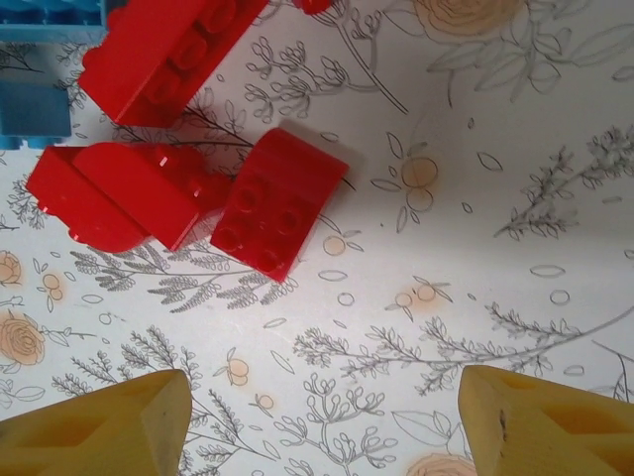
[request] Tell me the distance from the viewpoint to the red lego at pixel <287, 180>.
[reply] 133 millimeters
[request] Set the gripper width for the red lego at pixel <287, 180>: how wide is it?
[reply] 30 millimeters
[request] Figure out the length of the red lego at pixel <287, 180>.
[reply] 49 millimeters
